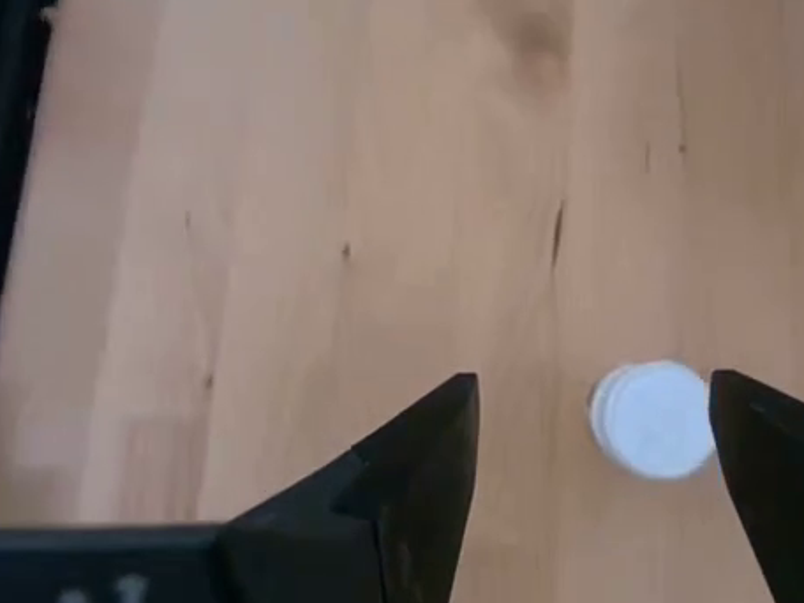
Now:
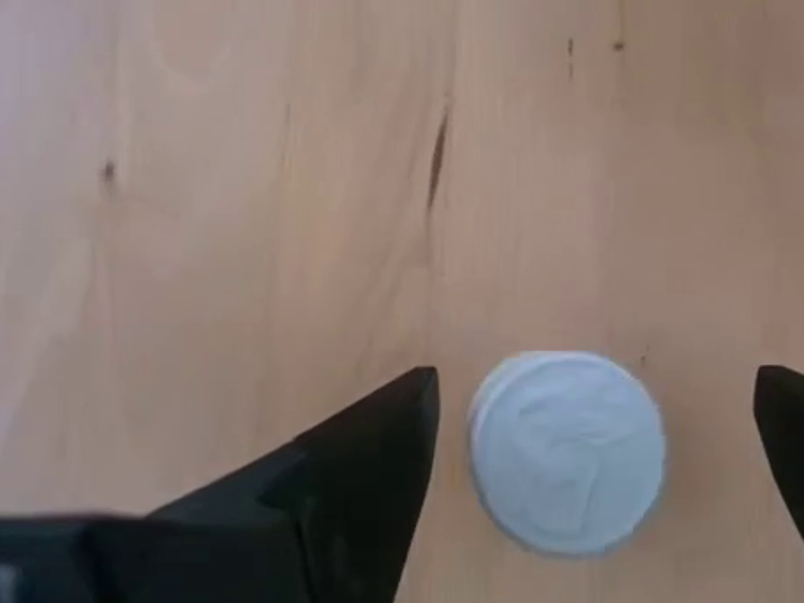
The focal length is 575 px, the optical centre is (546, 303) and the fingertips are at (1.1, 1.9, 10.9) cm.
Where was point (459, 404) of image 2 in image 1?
[582, 397]
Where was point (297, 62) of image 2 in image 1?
[461, 170]
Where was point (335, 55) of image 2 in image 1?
[487, 164]
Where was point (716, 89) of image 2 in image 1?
[755, 176]
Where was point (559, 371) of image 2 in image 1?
[658, 370]
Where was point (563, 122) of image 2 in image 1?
[644, 203]
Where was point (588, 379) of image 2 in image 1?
[673, 375]
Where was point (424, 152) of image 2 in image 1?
[547, 229]
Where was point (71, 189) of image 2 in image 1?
[321, 261]
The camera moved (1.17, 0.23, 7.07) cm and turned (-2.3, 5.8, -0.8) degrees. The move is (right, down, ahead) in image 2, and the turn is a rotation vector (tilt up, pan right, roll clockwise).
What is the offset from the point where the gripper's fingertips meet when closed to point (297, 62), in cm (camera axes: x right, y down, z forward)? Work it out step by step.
In image 1: (461, 170)
Lens distortion: small
With the camera's turn undone = (461, 170) rotated by (2.3, -5.8, 0.8) degrees = (401, 141)
Parallax in x = 401 − 297 = 104 px
Pixels from centre = 401 − 546 = -145 px
Depth = (focal length × move right − pixels from centre × move ahead) / parallax = (575 × 1.17 − (-145) × 7.07) / 104 = (672.75 − (-1025.15)) / 104 = 1697.9 / 104 = 16.3 cm
Right of the camera = (x − centre x) × depth / focal length = (297 − 546) × 16.3 / 575 = -7.1 cm
Down from the camera = (y − centre y) × depth / focal length = (62 − 303) × 16.3 / 575 = -6.8 cm
From the fingertips = (right, down, depth) − fingertips = (-7.1, -6.8, 16.3) − (1.1, 1.9, 10.9) = (-8.2, -8.7, 5.4) cm
Would closing now pinch that exact spot? no
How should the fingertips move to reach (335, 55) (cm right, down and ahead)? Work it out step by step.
In image 1: (487, 164)
Lens distortion: small
With the camera's turn undone = (487, 164) rotated by (2.3, -5.8, 0.8) degrees = (429, 136)
Parallax in x = 429 − 335 = 94 px
Pixels from centre = 429 − 546 = -117 px
Depth = (focal length × move right − pixels from centre × move ahead) / parallax = (575 × 1.17 − (-117) × 7.07) / 94 = (672.75 − (-827.19)) / 94 = 1499.94 / 94 = 16.0 cm
Right of the camera = (x − centre x) × depth / focal length = (335 − 546) × 16.0 / 575 = -5.9 cm
Down from the camera = (y − centre y) × depth / focal length = (55 − 303) × 16.0 / 575 = -6.9 cm
From the fingertips = (right, down, depth) − fingertips = (-5.9, -6.9, 16.0) − (1.1, 1.9, 10.9) = (-7.0, -8.8, 5.1) cm
Would closing now pinch that exact spot? no
